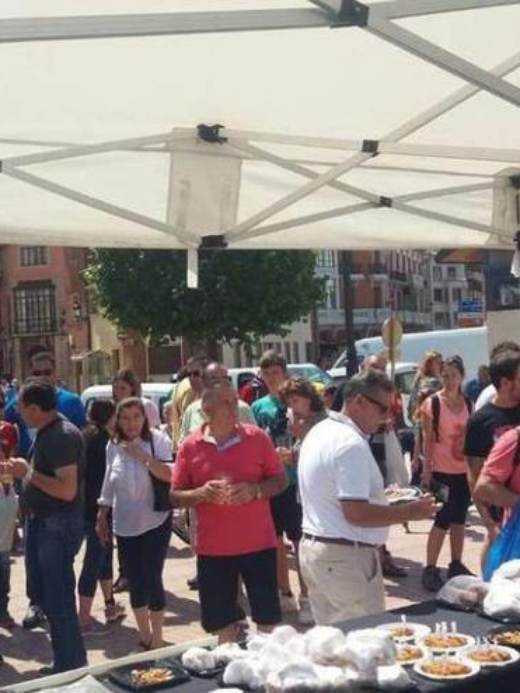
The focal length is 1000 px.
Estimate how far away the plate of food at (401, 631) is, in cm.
382.0
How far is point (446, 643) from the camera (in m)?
3.705
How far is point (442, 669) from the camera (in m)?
3.402
